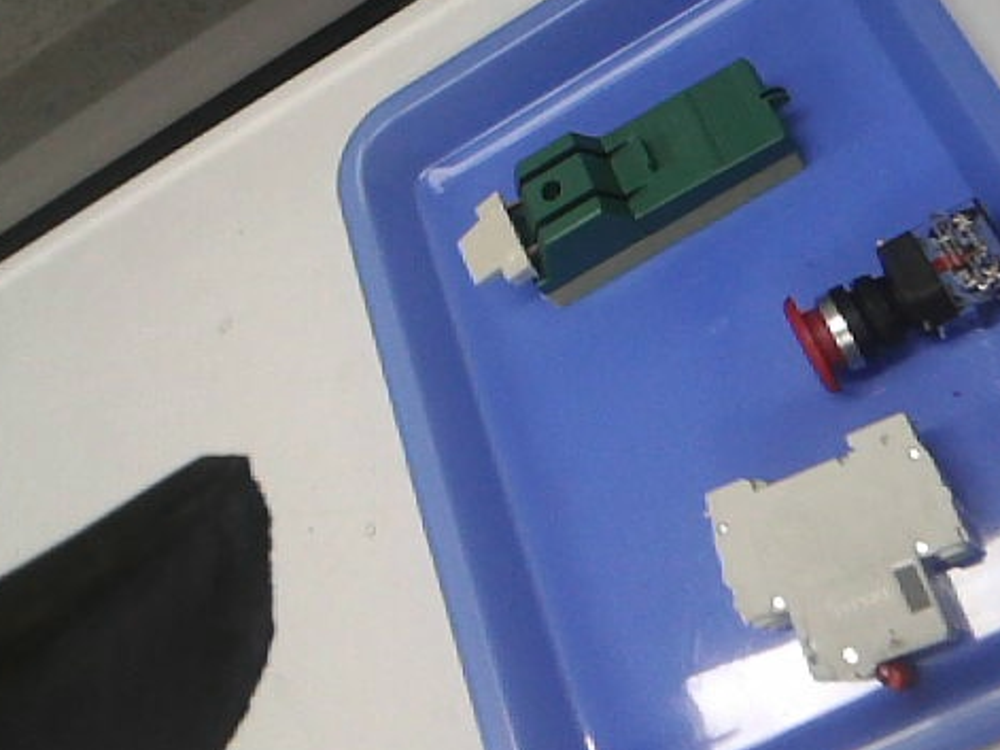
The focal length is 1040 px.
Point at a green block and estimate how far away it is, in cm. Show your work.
Position in the image: (608, 200)
Edge pixels: (524, 243), (784, 94)
Span in the image = sqrt((784 - 524)**2 + (243 - 94)**2) = 300 px
Actual span ~ 11.7 cm
Depth = focal length * actual span / span in the image = 1040 * 11.7 / 300 = 40.6 cm
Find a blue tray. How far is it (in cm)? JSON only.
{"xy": [570, 434], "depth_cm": 41.8}
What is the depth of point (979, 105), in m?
0.372
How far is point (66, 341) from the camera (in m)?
0.555
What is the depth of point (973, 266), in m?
0.346
